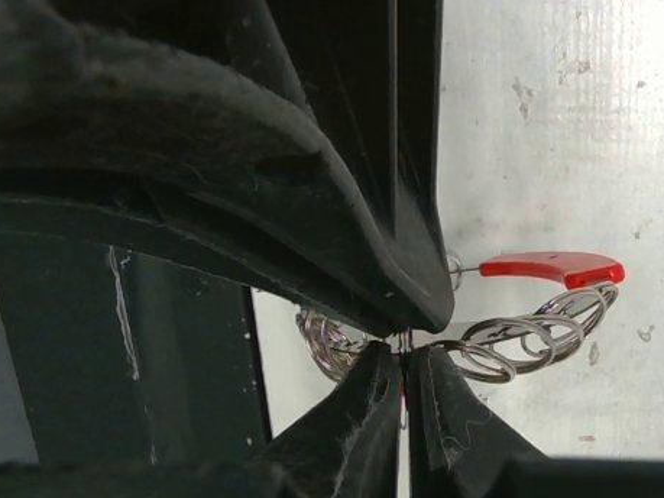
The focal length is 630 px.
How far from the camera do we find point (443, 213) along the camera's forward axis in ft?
0.88

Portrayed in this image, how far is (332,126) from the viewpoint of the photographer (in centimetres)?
10.4

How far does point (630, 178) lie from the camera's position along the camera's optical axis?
244mm

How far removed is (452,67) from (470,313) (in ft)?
0.35

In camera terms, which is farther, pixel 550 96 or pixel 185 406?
pixel 185 406

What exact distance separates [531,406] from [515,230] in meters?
0.08

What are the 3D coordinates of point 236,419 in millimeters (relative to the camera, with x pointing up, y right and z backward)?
(-86, -47, -324)

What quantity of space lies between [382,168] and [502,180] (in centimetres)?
16.0

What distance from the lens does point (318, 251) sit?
0.330 ft

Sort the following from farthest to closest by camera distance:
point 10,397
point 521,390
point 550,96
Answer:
point 10,397 → point 521,390 → point 550,96

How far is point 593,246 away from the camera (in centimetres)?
25.5

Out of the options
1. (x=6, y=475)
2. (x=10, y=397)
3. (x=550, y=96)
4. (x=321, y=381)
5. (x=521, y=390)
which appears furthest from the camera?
(x=10, y=397)

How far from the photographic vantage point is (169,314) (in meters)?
0.32

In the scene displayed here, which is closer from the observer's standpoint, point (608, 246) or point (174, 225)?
point (174, 225)

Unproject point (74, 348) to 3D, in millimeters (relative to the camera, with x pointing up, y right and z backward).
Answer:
(-51, -130, -338)

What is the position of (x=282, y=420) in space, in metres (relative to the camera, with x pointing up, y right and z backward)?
(-0.086, -0.024, -0.317)

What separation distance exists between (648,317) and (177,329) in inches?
8.70

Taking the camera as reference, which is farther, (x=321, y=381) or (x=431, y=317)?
(x=321, y=381)

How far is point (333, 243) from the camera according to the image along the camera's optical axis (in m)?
0.10

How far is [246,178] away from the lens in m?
0.08

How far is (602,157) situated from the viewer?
0.805ft

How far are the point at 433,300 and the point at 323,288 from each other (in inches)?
1.01

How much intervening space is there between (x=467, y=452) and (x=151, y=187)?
0.05 meters
